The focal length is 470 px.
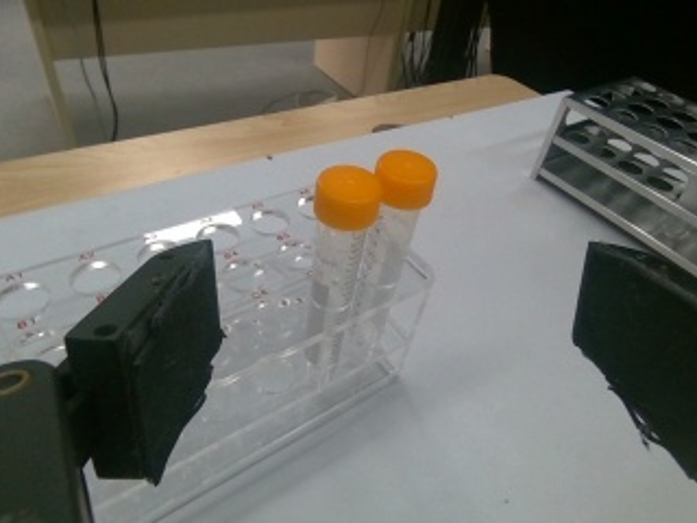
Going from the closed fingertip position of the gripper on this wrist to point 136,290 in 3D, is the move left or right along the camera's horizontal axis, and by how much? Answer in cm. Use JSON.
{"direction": "left", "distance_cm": 4.4}

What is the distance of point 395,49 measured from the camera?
1736 millimetres

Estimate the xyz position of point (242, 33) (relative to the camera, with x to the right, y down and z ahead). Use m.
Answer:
(-0.327, -0.705, 1.458)

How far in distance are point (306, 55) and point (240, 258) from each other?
246.7 cm

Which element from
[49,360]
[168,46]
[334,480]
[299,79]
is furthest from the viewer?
[299,79]

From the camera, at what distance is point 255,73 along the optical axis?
2188 mm

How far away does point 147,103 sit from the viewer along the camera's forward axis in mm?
1842

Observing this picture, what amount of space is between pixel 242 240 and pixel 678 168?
1.107 feet

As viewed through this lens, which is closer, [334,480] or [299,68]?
[334,480]

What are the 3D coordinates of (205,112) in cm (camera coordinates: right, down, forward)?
(-55.9, -58.5, 184.9)

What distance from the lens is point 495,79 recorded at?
2.033ft

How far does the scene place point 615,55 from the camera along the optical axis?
110.0 centimetres

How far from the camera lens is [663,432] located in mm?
77

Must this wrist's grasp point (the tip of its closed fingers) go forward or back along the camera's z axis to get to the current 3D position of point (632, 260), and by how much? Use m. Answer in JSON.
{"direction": "back", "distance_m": 0.027}

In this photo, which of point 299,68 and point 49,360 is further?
point 299,68

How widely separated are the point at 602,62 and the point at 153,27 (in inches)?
46.65

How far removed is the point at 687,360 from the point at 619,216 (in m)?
0.32

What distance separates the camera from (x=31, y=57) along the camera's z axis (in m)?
2.03

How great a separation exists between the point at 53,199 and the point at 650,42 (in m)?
1.19

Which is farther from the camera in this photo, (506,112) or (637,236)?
(506,112)

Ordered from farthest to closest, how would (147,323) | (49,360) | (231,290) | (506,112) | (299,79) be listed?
(299,79)
(506,112)
(231,290)
(49,360)
(147,323)

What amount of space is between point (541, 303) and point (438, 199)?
113 mm

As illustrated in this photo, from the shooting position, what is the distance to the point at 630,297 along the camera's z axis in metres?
0.08

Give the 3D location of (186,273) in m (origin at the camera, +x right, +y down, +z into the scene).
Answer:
(-0.028, 0.002, 0.082)

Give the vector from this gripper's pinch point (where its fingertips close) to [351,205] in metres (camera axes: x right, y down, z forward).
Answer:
(-0.009, -0.019, 0.029)

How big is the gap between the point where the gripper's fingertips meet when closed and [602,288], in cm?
4.4

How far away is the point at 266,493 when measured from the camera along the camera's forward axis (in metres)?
0.19
